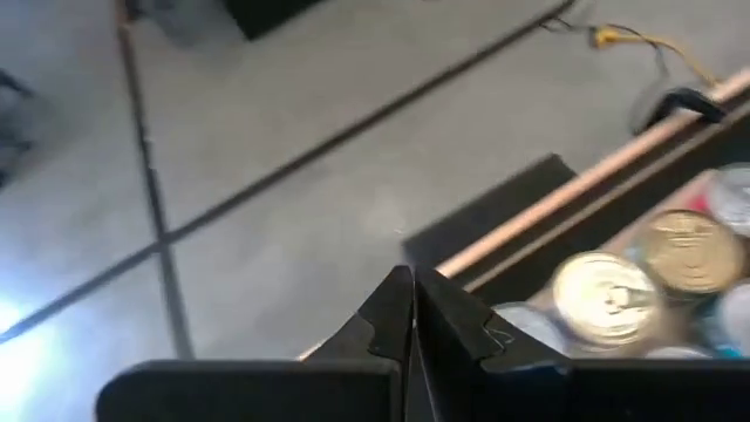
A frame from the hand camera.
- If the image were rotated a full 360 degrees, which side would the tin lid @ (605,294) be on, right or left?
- Right.
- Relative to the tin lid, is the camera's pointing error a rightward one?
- No.
